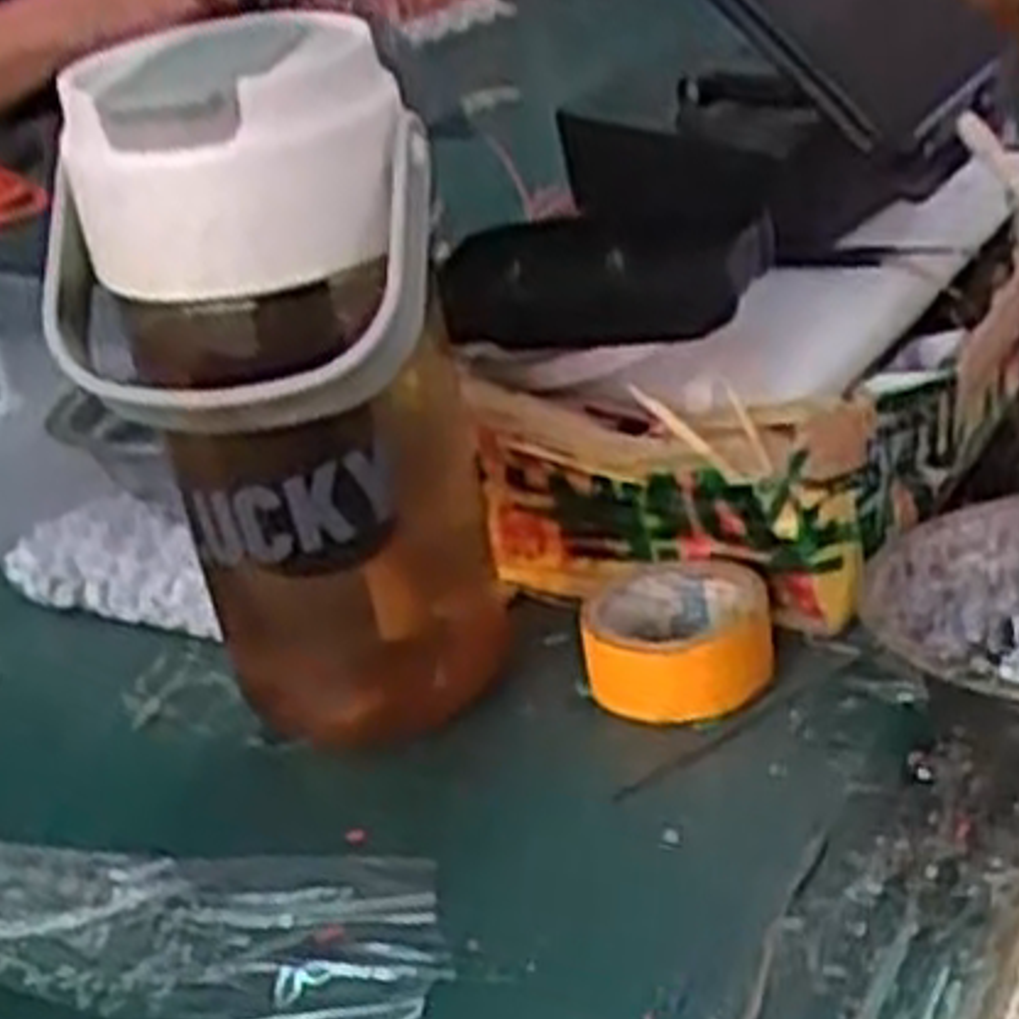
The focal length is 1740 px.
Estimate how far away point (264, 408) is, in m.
0.425
